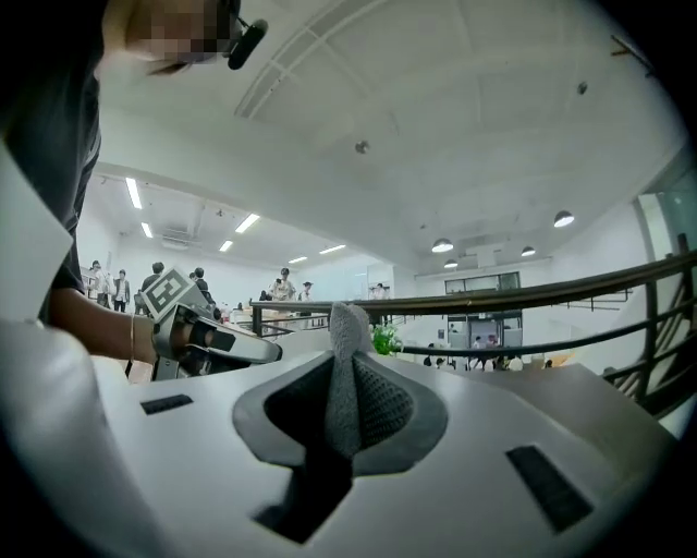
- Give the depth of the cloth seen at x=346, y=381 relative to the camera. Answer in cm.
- 9 centimeters
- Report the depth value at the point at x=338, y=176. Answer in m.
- 2.92 meters
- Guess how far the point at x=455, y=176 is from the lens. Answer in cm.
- 291 centimeters
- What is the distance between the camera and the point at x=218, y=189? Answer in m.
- 1.54 meters
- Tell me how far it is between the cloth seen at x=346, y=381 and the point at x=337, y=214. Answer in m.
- 3.17 meters
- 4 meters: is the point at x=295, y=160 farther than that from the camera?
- No
